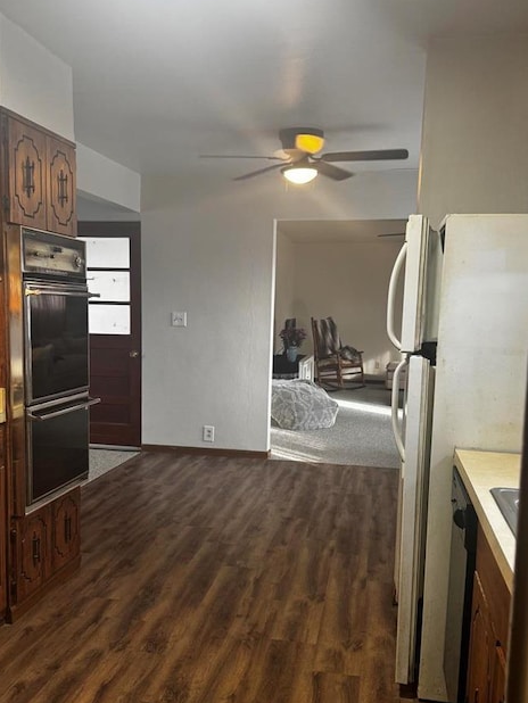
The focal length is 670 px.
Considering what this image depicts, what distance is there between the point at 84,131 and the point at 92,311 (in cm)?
211

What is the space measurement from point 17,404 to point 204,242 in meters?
3.44

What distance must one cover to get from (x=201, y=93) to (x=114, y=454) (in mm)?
3489

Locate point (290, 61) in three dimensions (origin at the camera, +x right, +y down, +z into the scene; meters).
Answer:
(0.12, -1.36, 3.23)

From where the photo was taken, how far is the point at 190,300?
237 inches

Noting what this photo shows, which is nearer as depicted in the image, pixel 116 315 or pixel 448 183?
pixel 448 183

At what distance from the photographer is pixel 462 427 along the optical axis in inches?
89.6

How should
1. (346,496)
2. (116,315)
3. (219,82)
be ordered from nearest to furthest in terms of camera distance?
(219,82)
(346,496)
(116,315)

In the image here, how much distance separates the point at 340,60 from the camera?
127 inches

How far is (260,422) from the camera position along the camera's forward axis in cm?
598

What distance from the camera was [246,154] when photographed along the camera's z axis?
5117mm

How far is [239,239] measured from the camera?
5.93 metres

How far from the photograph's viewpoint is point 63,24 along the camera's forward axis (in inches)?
111

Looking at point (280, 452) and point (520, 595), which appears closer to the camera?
point (520, 595)

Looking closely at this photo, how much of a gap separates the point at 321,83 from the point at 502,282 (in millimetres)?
1818

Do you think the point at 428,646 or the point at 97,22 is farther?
the point at 97,22

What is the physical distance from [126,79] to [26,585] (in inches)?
99.5

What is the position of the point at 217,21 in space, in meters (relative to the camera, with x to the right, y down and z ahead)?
(-0.19, -1.33, 2.76)

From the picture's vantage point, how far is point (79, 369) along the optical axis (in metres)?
3.26

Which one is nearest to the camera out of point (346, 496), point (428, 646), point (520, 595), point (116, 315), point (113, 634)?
point (520, 595)

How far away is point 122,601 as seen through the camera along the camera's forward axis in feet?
10.1

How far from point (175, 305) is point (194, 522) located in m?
2.38

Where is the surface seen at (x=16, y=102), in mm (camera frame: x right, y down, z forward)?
(-1046, -1047, 2841)
